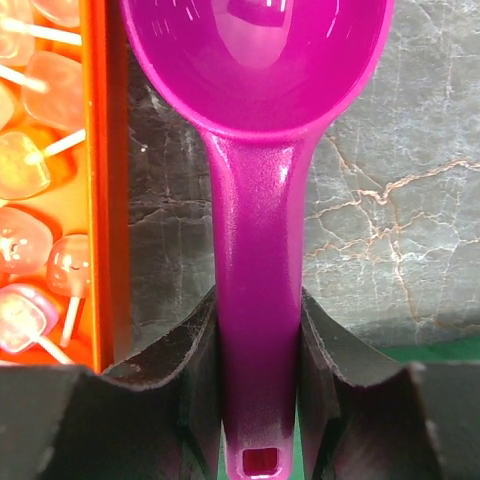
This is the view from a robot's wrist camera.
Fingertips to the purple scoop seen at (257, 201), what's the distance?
6.2cm
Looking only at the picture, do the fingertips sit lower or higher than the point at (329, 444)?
higher
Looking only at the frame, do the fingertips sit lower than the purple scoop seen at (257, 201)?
yes
